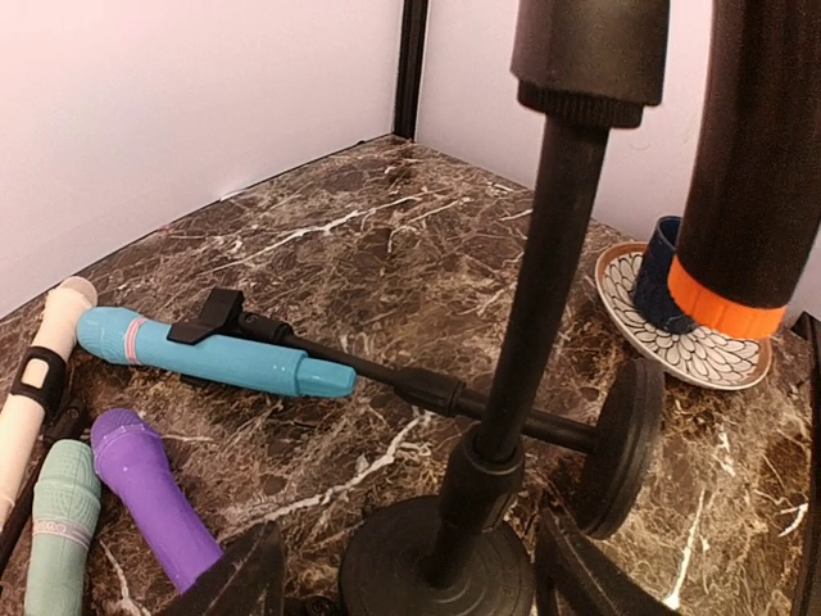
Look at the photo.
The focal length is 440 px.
- fingertips to the blue cup: 37.0 centimeters
- fingertip-to-mint microphone seen at (67, 490) lateral offset: left: 19.5 centimeters
- the mint microphone seen at (67, 490) distance along gripper axis: 6.6 centimeters
